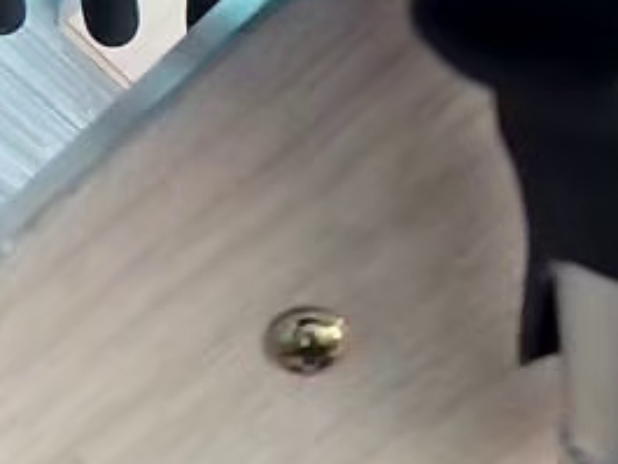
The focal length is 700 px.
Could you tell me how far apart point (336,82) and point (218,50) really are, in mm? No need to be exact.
14 mm

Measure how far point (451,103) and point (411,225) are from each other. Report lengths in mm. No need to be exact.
14 mm

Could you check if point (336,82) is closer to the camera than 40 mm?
Nope

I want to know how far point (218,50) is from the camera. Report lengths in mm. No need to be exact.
79 mm

